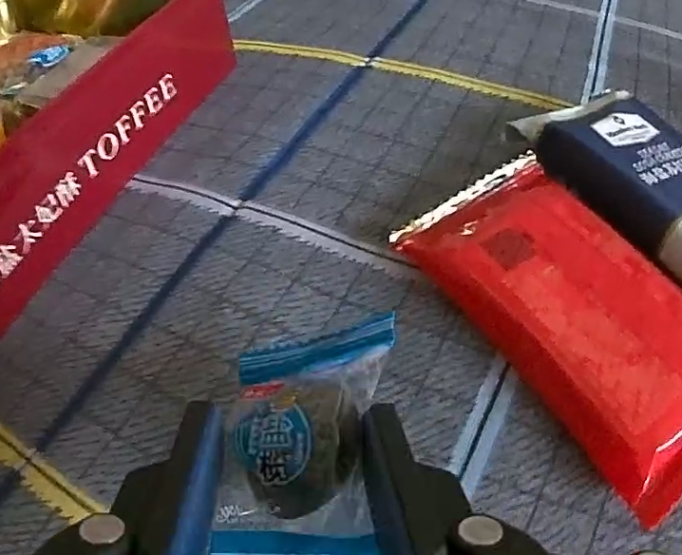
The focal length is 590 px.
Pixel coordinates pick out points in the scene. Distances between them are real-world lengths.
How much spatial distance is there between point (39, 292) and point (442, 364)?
0.445ft

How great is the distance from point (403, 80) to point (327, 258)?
108 mm

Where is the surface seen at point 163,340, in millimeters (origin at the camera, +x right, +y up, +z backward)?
(-52, -19, -165)

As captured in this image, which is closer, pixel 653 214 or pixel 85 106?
pixel 653 214

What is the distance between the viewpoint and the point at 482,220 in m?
0.169

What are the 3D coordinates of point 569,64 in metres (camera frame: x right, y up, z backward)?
(0.110, 0.100, -0.249)

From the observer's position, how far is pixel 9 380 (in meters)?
0.159

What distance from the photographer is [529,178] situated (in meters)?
0.184

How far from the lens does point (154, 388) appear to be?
0.154 metres

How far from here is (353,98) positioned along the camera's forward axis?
23.9 centimetres

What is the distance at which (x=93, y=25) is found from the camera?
0.960 feet

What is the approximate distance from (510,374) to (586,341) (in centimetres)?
2.2

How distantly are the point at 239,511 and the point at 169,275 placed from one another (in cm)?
9.4

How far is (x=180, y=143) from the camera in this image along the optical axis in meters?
0.232

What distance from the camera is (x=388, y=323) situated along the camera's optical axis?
0.129 m

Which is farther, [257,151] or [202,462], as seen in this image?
[257,151]

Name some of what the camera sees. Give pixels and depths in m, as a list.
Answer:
- small blue sweet (295, 444): 0.112 m
- red packet (576, 311): 0.144 m
- worktop (490, 64): 0.251 m
- red tin (72, 187): 0.188 m

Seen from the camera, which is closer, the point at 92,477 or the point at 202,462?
the point at 202,462
